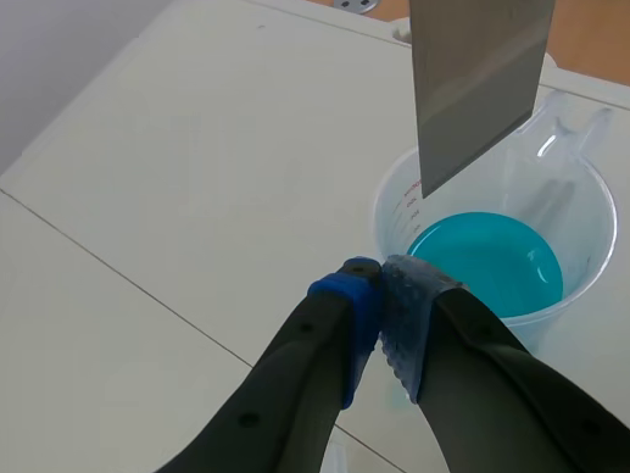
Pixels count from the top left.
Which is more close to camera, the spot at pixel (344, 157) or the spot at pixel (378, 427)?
The spot at pixel (378, 427) is closer.
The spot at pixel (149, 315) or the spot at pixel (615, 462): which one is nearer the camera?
Pretty sure it's the spot at pixel (615, 462).
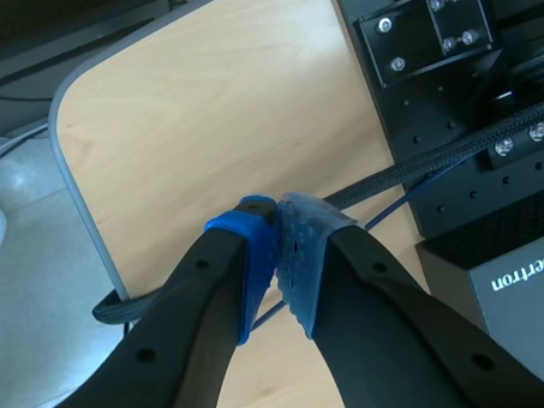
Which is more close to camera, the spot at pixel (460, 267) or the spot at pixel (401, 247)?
The spot at pixel (460, 267) is closer.
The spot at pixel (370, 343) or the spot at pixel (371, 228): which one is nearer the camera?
Pretty sure it's the spot at pixel (370, 343).
